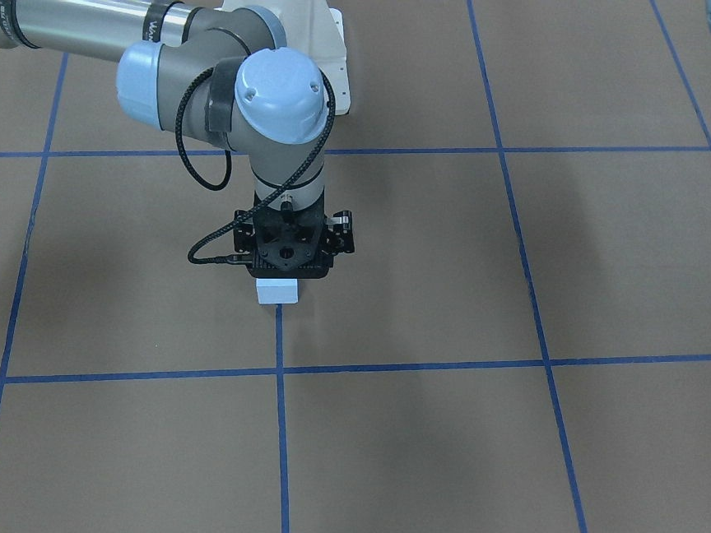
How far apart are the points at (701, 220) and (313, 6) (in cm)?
76.0
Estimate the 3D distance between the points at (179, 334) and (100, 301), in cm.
13.5
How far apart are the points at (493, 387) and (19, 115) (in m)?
0.92
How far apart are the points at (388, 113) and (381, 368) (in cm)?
49.0
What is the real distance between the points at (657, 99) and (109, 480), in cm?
116.9
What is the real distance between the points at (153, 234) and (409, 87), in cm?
55.3
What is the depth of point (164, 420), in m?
0.79
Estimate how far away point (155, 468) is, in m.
0.77
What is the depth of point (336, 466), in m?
0.78
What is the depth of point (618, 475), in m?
0.79
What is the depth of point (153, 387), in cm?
81.2
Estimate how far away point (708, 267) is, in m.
0.94
